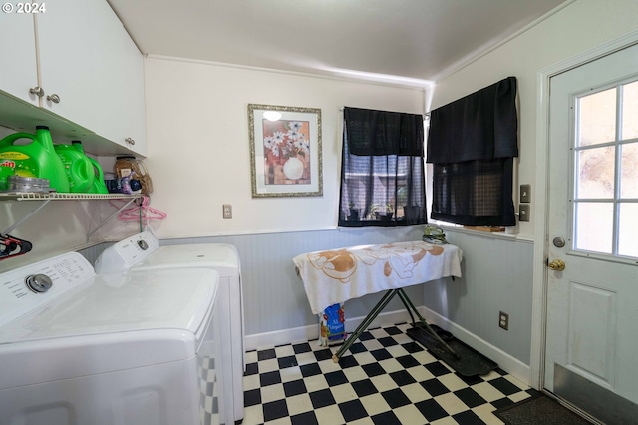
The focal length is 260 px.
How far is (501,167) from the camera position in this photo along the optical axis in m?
1.89

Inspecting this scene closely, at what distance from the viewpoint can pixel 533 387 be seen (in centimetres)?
171

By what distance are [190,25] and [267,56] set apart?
56cm

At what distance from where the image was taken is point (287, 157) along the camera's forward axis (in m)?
2.27

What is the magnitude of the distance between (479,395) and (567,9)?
7.88ft

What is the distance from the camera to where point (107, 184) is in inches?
64.6

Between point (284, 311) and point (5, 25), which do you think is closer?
point (5, 25)

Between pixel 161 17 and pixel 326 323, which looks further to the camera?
pixel 326 323

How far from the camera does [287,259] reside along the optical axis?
2316 mm

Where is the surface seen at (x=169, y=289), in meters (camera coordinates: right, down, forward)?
(-0.60, 0.31, 1.04)

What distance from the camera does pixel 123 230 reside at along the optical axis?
77.5 inches

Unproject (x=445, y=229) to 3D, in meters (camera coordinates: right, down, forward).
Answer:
(1.21, 0.17, 2.47)

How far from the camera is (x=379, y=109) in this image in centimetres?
251

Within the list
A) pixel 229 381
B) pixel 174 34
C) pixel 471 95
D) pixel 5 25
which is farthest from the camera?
pixel 471 95

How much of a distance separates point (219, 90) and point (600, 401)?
319 centimetres

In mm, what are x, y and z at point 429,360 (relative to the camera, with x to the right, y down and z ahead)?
(866, 1164, 2031)

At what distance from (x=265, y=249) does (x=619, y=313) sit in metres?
2.23

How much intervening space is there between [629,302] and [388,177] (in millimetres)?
1692

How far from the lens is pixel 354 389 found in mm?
1745

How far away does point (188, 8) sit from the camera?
1476 millimetres

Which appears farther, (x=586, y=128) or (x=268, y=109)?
(x=268, y=109)

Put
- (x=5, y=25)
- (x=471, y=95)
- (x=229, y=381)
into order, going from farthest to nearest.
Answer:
1. (x=471, y=95)
2. (x=229, y=381)
3. (x=5, y=25)

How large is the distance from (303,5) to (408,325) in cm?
276
